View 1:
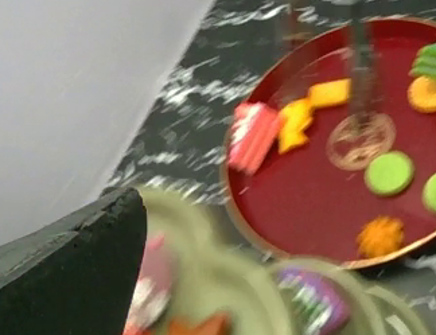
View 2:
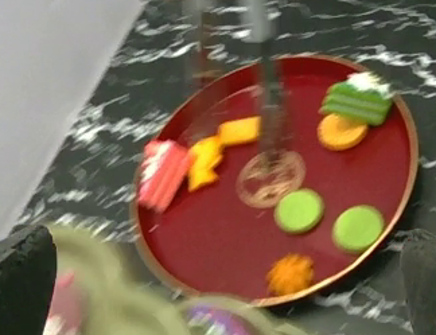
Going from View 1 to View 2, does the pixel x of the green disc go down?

Yes

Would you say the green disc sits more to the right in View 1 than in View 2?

Yes

